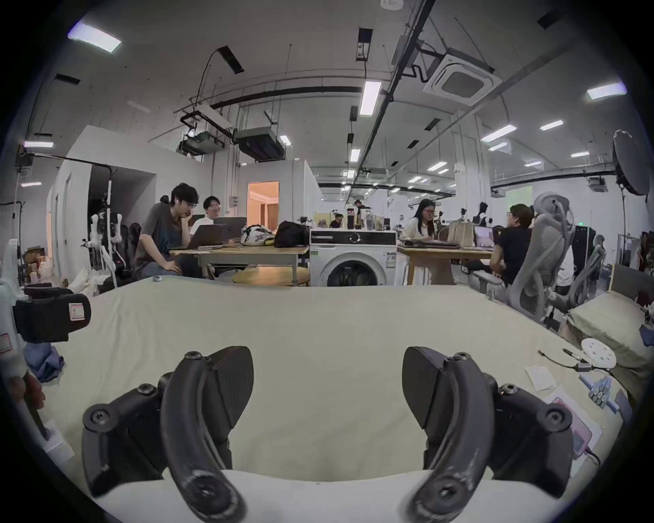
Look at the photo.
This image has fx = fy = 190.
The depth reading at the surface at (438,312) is 0.63 m.
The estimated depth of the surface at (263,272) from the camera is 1.85 m.
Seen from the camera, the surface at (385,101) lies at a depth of 2.98 m.
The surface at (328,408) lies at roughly 0.27 m from the camera.
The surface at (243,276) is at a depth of 1.66 m.
